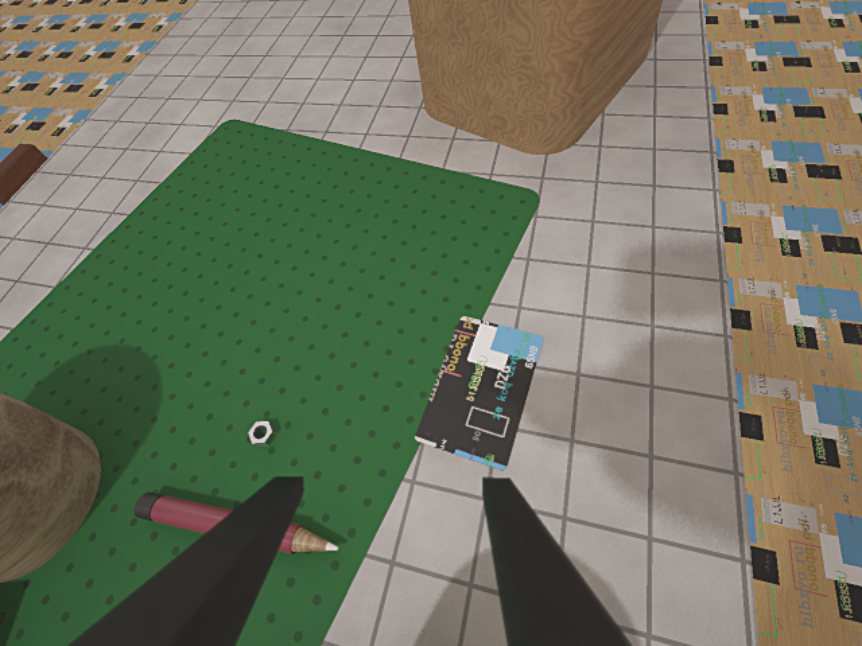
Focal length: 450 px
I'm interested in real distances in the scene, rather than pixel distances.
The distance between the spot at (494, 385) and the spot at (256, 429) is 0.14 m.
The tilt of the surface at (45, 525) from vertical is 5°.
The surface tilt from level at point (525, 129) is 90°.
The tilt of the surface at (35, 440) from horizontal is 87°.
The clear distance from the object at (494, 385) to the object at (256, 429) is 0.08 m.
